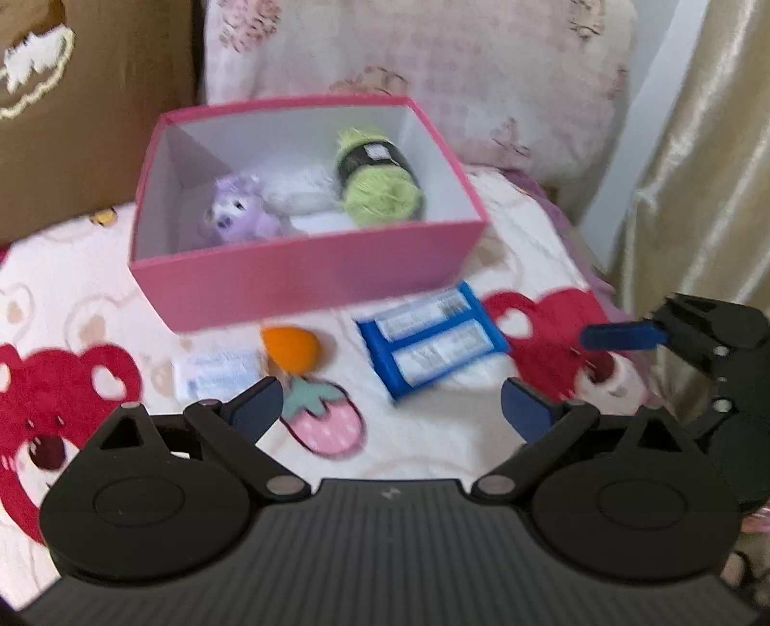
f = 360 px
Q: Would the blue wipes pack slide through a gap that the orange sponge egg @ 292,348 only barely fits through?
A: No
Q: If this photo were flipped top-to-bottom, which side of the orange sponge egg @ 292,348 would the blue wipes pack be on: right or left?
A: Right
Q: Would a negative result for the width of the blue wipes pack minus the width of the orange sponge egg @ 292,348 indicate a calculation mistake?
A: Yes
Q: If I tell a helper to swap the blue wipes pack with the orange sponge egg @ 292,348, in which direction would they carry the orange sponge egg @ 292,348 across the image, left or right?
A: Right
